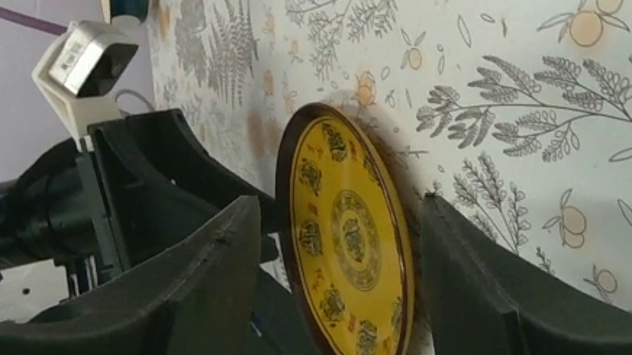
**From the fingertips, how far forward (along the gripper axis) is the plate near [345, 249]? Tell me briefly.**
The approach depth from the fingertips to the plate near [345, 249] is about 7.4 cm.

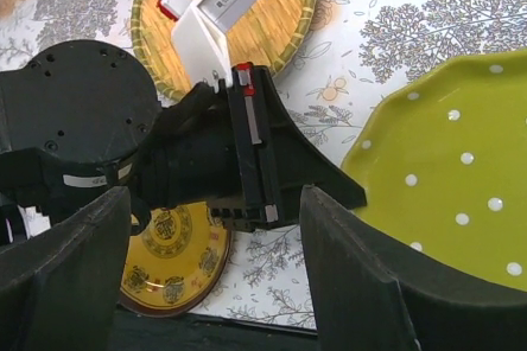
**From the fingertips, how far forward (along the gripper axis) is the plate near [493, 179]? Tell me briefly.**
The approach depth from the fingertips to the plate near [493, 179] is about 8.3 cm.

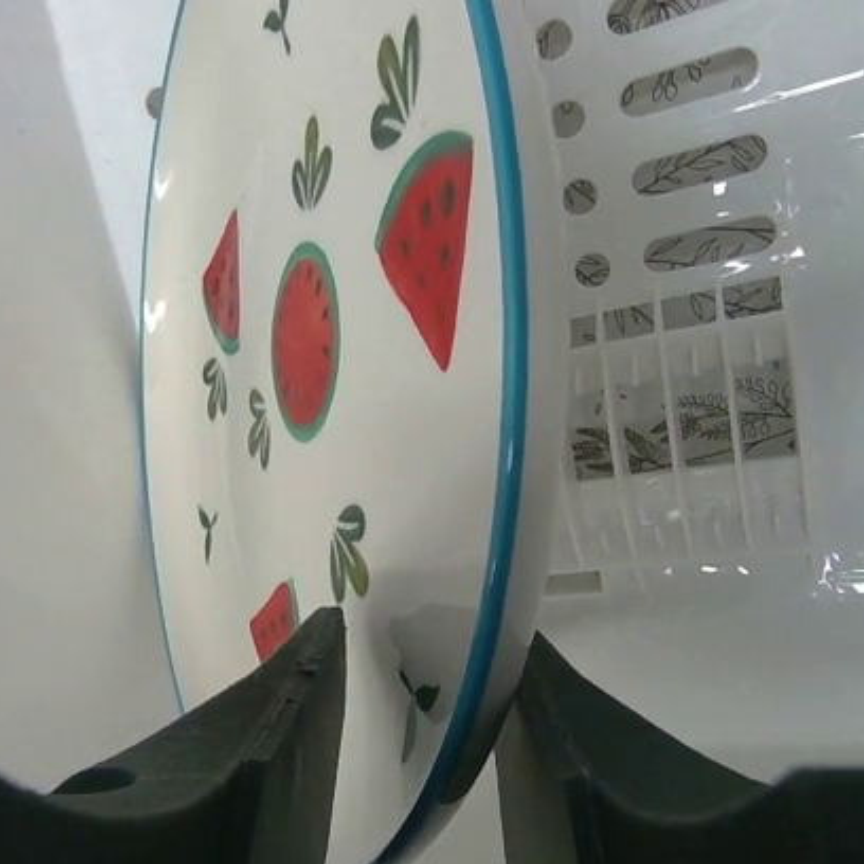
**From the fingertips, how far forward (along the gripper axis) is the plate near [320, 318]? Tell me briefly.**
The approach depth from the fingertips to the plate near [320, 318] is about 5.1 cm.

